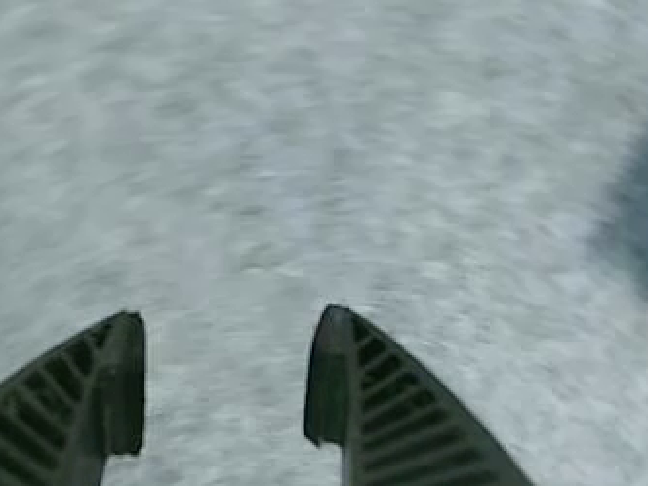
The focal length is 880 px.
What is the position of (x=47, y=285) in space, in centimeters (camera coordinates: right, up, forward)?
(-8.6, -1.4, 27.2)

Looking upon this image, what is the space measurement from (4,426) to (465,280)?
0.190 metres

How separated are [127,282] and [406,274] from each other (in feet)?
0.281

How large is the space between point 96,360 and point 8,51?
0.571ft

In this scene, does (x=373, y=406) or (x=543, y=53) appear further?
(x=543, y=53)

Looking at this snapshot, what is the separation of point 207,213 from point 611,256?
0.394 feet

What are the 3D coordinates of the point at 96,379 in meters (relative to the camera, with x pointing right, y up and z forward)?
(-0.029, -0.018, 0.113)

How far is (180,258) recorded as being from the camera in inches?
10.68

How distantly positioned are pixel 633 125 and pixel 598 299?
5.2 cm

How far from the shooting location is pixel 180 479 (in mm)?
283

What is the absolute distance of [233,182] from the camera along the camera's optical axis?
0.268m

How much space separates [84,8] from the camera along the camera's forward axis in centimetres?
25.8

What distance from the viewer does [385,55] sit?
262mm

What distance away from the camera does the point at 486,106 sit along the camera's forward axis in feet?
0.872

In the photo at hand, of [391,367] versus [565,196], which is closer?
[391,367]

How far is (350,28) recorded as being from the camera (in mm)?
261

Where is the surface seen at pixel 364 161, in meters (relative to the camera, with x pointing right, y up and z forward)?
(0.012, 0.025, 0.267)

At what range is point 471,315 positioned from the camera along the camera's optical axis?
0.276 m

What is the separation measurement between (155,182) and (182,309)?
0.040 metres

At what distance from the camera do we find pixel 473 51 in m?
0.263

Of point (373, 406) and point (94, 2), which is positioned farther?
point (94, 2)
